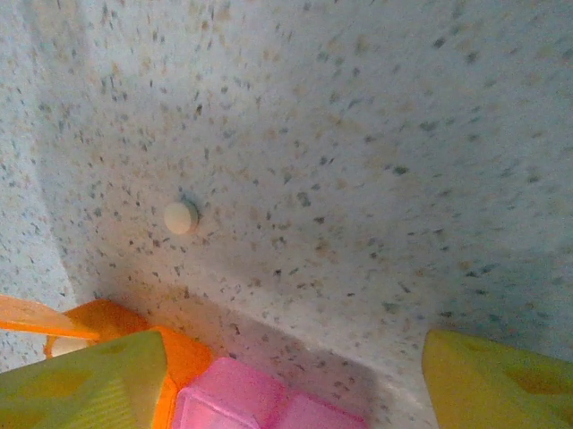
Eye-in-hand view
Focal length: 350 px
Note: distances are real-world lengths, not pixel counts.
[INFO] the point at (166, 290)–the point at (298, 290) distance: 5.2 cm
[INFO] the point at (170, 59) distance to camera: 11.2 cm
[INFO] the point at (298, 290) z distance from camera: 11.0 cm
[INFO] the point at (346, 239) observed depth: 10.2 cm
